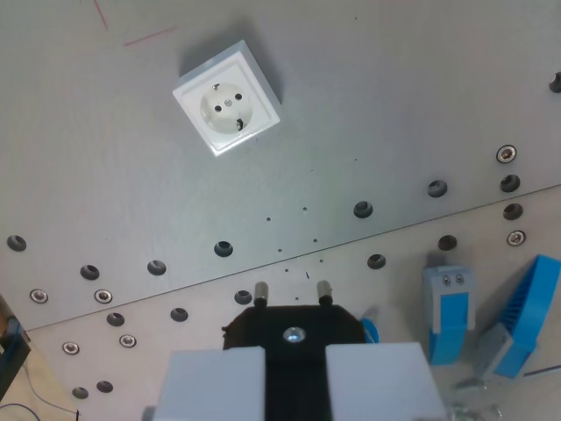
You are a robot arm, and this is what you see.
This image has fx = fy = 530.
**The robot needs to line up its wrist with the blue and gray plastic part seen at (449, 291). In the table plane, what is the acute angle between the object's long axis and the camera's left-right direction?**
~84°.

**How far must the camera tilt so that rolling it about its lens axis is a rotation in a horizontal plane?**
~26°.

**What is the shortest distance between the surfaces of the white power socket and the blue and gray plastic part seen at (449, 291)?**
~21 cm.

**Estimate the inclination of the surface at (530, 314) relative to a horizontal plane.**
~22°.

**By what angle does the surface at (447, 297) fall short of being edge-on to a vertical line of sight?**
~84°.

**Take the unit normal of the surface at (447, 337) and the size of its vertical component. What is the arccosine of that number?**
~18°.

